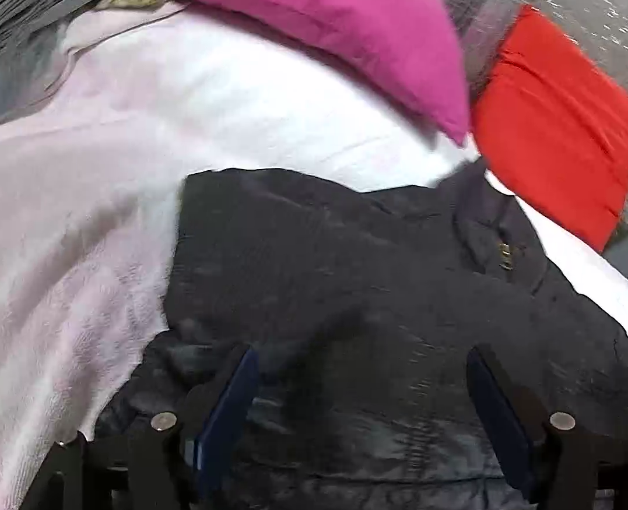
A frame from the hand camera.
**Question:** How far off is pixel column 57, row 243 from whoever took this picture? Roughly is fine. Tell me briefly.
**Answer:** Along the camera's viewing axis, pixel column 57, row 243 is 18 cm out.

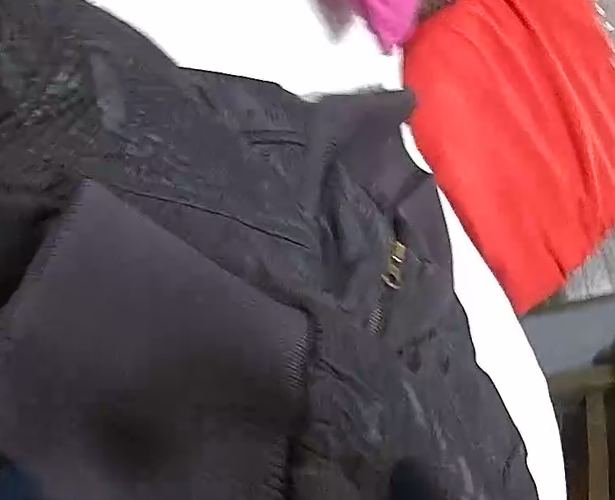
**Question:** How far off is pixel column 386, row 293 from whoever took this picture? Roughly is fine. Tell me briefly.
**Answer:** Along the camera's viewing axis, pixel column 386, row 293 is 26 cm out.

